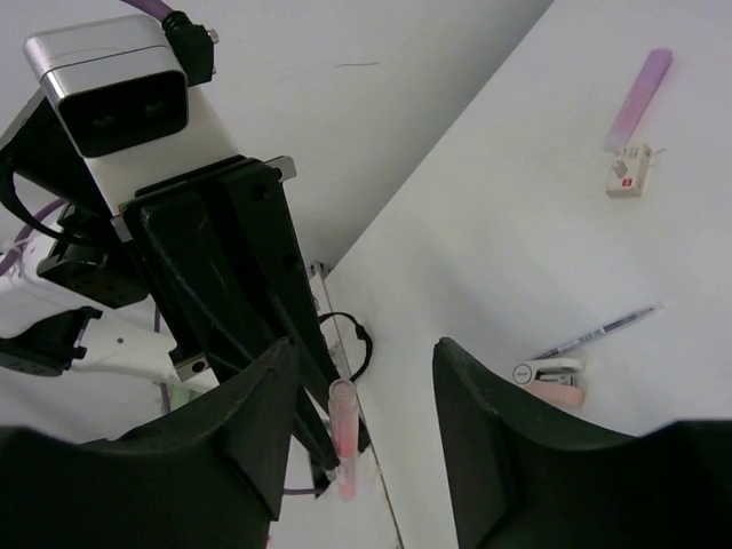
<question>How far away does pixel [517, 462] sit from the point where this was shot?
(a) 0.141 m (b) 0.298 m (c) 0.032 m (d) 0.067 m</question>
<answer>(d) 0.067 m</answer>
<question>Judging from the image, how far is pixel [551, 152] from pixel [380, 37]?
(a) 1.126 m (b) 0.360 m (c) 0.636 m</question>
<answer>(b) 0.360 m</answer>
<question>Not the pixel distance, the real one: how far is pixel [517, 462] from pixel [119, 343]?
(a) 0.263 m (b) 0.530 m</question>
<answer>(b) 0.530 m</answer>
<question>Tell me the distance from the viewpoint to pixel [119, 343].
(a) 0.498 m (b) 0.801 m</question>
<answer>(a) 0.498 m</answer>
